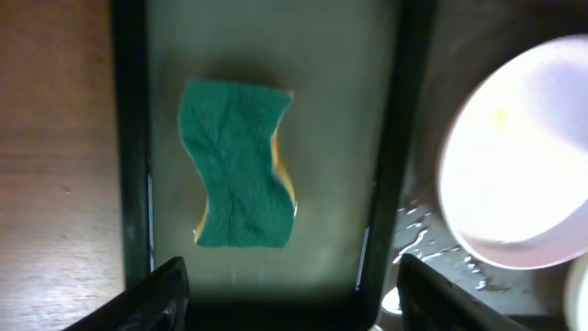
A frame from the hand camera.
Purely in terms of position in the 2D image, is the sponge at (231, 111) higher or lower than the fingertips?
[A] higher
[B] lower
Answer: [A]
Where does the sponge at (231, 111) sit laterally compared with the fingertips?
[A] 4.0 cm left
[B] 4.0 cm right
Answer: [A]
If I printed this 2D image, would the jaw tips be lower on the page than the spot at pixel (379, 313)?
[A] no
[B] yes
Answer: [A]
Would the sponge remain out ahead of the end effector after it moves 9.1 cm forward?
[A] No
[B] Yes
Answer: [B]
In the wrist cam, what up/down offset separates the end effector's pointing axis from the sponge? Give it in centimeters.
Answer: 1.9 cm up
